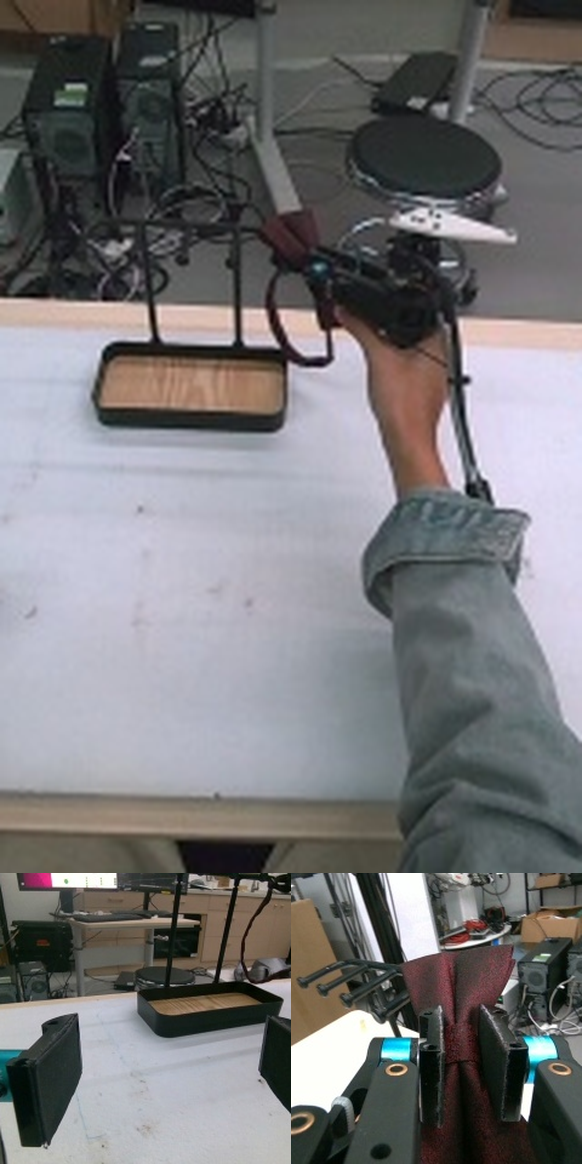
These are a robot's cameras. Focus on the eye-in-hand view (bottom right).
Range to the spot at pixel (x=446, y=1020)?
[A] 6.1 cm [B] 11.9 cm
[B] 11.9 cm
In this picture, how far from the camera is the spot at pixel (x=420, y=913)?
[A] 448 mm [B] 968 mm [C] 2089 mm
[C] 2089 mm
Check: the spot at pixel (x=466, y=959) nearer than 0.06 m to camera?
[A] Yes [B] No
[B] No
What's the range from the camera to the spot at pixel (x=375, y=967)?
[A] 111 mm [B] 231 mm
[B] 231 mm
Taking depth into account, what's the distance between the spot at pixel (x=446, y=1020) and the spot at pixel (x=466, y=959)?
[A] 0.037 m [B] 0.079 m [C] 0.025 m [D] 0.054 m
[A] 0.037 m
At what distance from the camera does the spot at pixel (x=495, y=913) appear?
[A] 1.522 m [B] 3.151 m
[B] 3.151 m
